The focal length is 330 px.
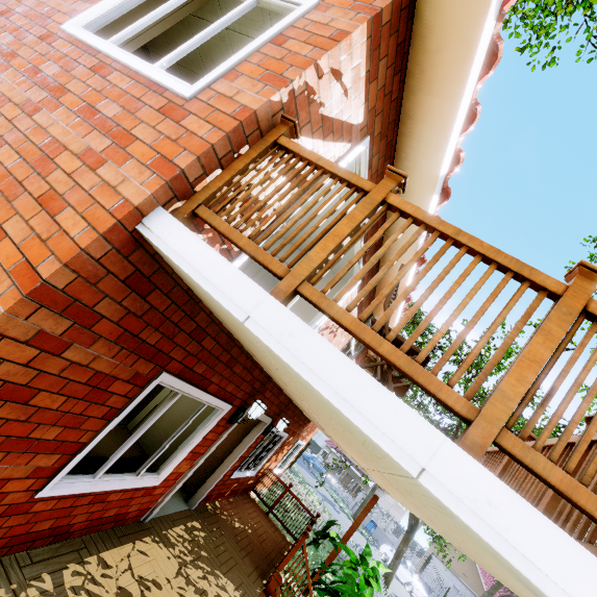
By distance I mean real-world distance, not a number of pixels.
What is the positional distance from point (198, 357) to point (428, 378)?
8.48 feet

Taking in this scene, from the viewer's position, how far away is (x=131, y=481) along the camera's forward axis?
392 centimetres

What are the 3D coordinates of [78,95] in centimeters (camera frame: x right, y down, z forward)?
(-171, -158, 262)

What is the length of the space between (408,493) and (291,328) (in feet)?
5.02

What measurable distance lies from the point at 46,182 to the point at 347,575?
9.02 m

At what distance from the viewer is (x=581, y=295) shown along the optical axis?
153 cm

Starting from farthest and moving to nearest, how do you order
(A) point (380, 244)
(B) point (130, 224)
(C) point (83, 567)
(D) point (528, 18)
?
(D) point (528, 18)
(A) point (380, 244)
(C) point (83, 567)
(B) point (130, 224)

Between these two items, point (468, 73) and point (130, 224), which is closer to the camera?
point (130, 224)

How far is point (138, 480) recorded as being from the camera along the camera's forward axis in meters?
4.04

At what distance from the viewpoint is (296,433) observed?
10198 millimetres

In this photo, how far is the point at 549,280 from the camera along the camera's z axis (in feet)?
5.21

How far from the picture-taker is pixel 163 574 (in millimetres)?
4318

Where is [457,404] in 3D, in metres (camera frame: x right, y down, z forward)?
(0.67, 0.45, 1.40)

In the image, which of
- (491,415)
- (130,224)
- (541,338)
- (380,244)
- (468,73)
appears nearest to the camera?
(491,415)

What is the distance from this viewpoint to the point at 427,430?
1.32 m

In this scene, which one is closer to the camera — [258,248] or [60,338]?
[258,248]

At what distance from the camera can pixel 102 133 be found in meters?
2.35

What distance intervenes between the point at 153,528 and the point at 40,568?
208cm

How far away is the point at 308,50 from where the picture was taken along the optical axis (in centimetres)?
245

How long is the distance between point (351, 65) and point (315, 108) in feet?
1.50

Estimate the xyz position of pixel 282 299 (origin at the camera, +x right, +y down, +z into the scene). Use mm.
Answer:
(-82, 8, 1737)

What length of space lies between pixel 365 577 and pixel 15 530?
26.6ft
